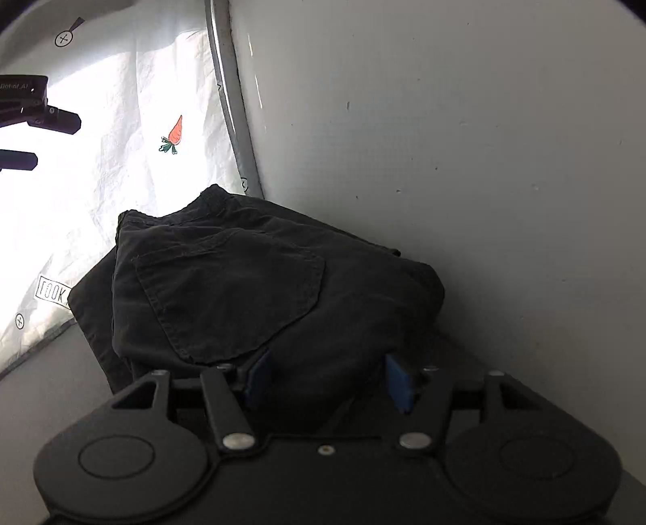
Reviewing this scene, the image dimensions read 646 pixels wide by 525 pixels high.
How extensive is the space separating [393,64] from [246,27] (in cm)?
26.8

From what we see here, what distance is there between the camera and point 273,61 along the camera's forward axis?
0.948ft

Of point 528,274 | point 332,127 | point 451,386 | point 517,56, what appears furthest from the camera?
point 332,127

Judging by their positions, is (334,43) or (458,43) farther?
(334,43)

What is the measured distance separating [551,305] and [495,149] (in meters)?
0.111

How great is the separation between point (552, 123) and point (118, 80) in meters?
0.494

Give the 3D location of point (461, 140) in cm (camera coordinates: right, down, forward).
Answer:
(8.9, -9.3, 17.1)

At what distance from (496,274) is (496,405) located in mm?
159

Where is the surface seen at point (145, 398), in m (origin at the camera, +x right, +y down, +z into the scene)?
(-0.055, 0.036, 0.075)

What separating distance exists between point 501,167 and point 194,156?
42.7 cm

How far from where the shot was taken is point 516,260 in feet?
0.587

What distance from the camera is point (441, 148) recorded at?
0.188m

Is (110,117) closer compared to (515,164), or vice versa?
(515,164)

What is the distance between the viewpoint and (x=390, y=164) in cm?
23.8

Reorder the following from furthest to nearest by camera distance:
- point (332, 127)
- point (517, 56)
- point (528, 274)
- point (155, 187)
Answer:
point (155, 187)
point (332, 127)
point (528, 274)
point (517, 56)

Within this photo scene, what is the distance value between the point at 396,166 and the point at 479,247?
9.4 centimetres

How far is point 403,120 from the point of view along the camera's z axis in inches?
7.97

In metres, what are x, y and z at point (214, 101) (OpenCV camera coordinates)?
(-0.177, -0.282, 0.390)

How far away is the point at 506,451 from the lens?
4.7 centimetres

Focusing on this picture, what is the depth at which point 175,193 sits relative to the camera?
0.421 metres

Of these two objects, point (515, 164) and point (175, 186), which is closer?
point (515, 164)

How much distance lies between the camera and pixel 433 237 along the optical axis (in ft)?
0.782

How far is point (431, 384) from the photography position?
0.273 ft
